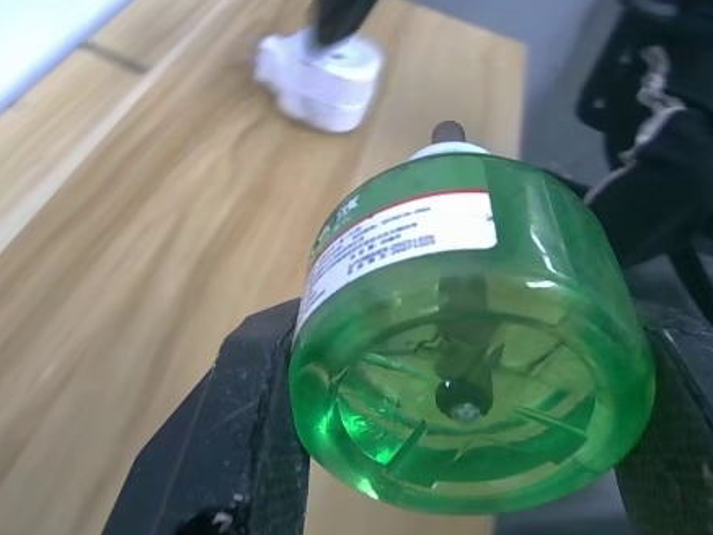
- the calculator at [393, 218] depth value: Not found.
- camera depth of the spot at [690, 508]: 65 millimetres.
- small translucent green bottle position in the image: [467, 346]
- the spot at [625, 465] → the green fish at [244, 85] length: Not in view.
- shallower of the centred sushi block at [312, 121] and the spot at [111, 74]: Can't see any centred sushi block.
